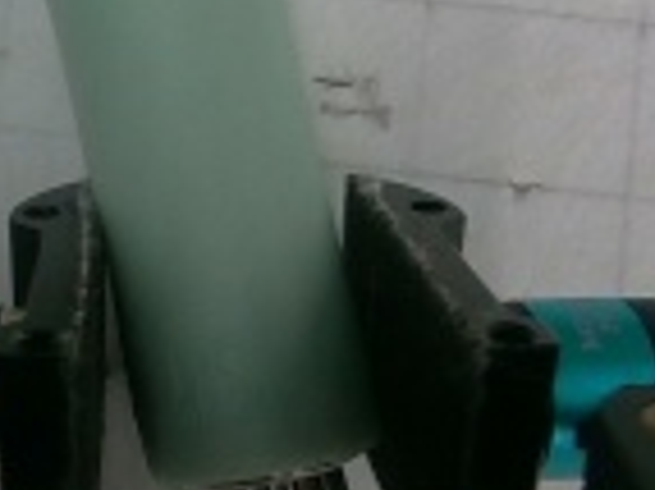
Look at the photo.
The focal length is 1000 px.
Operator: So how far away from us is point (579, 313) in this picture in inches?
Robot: approximately 3.2 inches
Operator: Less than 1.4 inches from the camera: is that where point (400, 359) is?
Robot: no
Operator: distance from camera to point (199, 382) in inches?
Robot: approximately 3.3 inches
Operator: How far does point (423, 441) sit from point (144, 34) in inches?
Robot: approximately 1.5 inches
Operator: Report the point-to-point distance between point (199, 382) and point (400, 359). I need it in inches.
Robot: approximately 0.6 inches
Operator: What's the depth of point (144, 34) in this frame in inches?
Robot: approximately 3.2 inches
